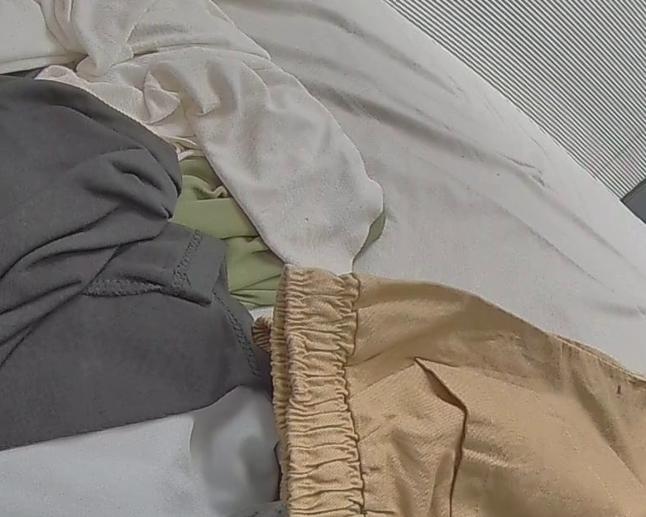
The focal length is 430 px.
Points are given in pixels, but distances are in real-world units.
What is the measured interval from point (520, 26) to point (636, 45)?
35.3cm

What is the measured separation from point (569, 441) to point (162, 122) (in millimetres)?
313

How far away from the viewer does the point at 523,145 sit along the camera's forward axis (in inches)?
29.89

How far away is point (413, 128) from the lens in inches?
19.11

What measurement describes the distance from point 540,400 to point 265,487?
19.7cm

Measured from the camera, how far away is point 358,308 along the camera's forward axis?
0.620 feet

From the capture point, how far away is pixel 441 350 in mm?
230

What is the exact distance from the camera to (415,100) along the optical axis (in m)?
0.561

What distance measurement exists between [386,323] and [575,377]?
0.682 feet

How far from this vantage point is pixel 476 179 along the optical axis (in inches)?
19.43

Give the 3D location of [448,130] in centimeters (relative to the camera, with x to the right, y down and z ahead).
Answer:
(15.8, -17.2, 54.2)

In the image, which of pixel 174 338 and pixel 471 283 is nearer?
pixel 174 338

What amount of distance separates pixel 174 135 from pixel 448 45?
41.51 inches

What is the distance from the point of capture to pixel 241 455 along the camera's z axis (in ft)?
0.537

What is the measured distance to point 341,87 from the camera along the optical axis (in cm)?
45.6

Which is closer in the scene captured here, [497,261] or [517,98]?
[497,261]

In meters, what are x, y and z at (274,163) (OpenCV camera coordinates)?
(-0.032, -0.059, 0.275)

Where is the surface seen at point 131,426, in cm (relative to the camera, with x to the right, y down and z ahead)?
(-7.1, 5.7, 14.9)

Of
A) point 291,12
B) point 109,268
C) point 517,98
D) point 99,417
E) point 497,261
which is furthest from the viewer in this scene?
point 517,98

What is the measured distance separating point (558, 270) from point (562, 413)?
24.1cm

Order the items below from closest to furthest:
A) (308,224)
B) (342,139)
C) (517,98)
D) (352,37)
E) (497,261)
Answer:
(308,224) → (342,139) → (497,261) → (352,37) → (517,98)

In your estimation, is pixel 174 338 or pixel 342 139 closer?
pixel 174 338

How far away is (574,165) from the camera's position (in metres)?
0.947
